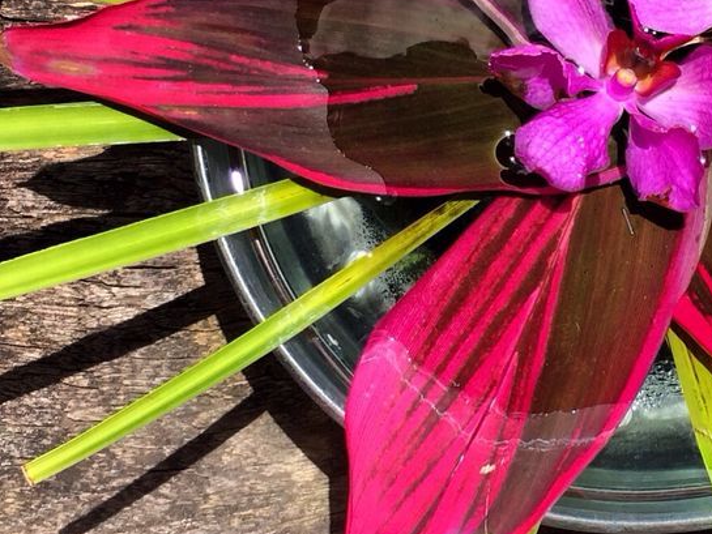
How wide does the green grass blade @ (242,346) measure (centimeters)? Answer in JSON. -> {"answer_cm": 0.6}
How distant is the floral arrangement @ (644,72) from the green grass blade @ (242,346) (centimeters)? Answer in JSON. -> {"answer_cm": 10.4}
Longest side of the green grass blade @ (242,346) — how long (centimeters)? Answer in JSON. -> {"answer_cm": 10.7}
